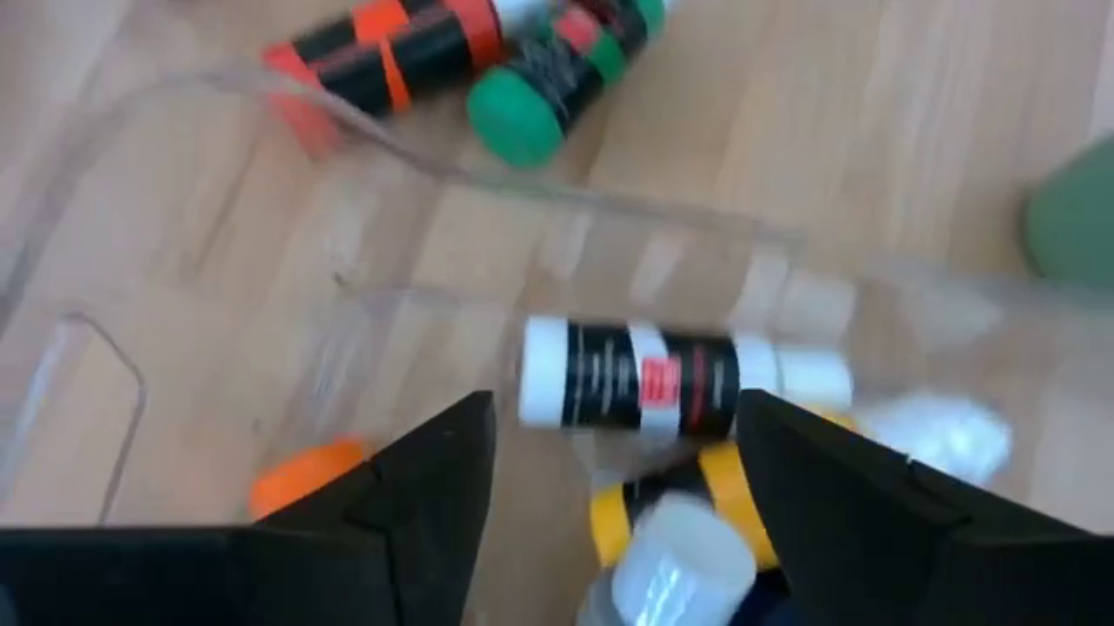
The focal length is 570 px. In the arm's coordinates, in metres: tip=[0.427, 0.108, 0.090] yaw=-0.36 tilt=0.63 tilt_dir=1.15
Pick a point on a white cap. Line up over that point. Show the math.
White cap: at (686, 571)
Where the gripper would land: (589, 432)
Offset right in the image ≈ 0.016 m
Offset up in the image ≈ -0.031 m
Image right, in the arm's axes = (cos(yaw), sin(yaw)) = (cos(-0.36), sin(-0.36)) = (0.936, -0.352)
Image up, in the arm's axes = (-sin(yaw), cos(yaw)) = (0.352, 0.936)
Move = offset right × image right + offset up × image up = 0.016 × (0.936, -0.352) + (-0.031) × (0.352, 0.936) = (0.004, -0.035) m
Target = tip + move = (0.427, 0.108) + (0.004, -0.035) = (0.431, 0.073) m
Distance to move = √(0.004² + (-0.035)²) = 0.035 m
Lined up before moving (within 0.02 m)? 0.035 ≥ 0.02, so no
